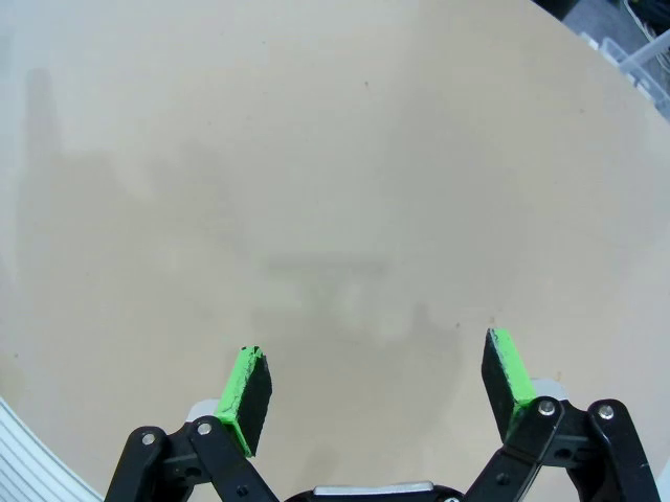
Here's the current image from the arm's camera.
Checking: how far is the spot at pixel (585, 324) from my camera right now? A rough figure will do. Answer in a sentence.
The depth is 258 mm.

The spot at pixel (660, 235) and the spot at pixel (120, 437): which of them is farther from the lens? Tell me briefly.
Probably the spot at pixel (660, 235).

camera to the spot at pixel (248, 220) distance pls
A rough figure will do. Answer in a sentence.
That's 249 mm.

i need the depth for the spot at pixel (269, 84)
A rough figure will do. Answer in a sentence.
The spot at pixel (269, 84) sits about 259 mm away.

